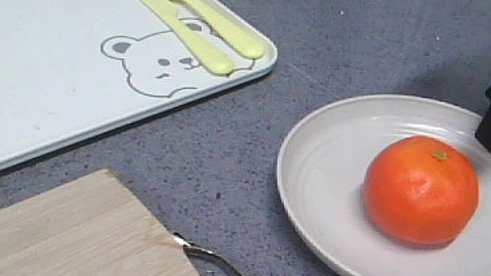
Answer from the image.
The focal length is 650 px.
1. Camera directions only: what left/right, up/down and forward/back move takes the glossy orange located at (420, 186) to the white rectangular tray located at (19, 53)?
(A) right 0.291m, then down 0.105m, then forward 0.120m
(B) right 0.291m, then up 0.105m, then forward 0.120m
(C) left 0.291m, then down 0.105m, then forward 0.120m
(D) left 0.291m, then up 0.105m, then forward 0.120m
D
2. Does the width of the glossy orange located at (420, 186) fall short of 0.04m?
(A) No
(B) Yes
A
